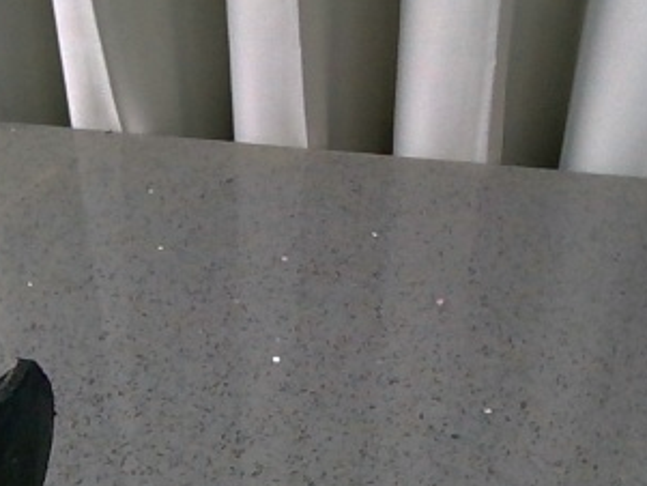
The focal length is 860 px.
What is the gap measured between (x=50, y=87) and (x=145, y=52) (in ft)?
0.384

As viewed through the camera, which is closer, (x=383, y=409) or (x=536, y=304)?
(x=383, y=409)

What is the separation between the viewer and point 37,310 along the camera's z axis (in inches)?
19.82

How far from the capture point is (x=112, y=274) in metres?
0.536

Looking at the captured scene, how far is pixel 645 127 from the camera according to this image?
24.78 inches

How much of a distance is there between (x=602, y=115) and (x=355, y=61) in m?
0.190

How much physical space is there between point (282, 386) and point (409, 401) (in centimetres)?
6.7

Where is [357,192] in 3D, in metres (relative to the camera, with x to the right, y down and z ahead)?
(0.025, -0.037, 0.628)

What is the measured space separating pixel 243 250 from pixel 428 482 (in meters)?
0.216

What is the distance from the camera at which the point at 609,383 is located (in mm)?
462

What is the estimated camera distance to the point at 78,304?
0.510 metres

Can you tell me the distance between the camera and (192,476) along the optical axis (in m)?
0.402

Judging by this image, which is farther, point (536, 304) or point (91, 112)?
point (91, 112)

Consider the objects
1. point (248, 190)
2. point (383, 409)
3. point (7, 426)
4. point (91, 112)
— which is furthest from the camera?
point (91, 112)

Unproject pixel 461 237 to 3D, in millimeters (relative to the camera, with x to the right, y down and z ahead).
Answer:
(92, -4, 580)

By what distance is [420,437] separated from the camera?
1.398 ft

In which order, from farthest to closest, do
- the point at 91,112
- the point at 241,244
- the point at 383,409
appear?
1. the point at 91,112
2. the point at 241,244
3. the point at 383,409

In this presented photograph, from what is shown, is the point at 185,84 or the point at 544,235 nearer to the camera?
the point at 544,235

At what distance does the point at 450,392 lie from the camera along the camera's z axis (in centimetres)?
45.3

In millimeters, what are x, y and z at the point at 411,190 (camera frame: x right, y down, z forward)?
(65, -39, 633)

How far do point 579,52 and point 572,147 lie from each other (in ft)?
0.248

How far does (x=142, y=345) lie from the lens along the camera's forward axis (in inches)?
18.84

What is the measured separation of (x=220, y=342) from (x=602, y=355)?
213mm
